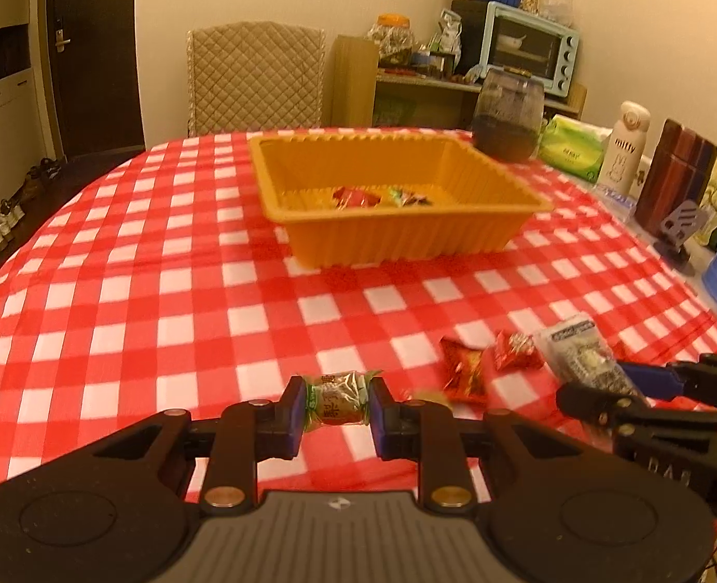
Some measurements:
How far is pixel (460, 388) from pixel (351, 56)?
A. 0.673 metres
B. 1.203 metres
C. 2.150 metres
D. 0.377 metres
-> B.
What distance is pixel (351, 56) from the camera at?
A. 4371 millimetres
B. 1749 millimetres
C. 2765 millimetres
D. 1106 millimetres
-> D.
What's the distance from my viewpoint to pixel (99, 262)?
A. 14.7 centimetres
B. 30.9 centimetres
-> B.
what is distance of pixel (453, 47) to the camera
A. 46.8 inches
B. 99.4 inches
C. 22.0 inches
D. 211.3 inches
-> A.
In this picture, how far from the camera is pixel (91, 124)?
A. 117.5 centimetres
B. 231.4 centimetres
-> B.
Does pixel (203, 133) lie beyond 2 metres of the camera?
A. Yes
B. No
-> B.
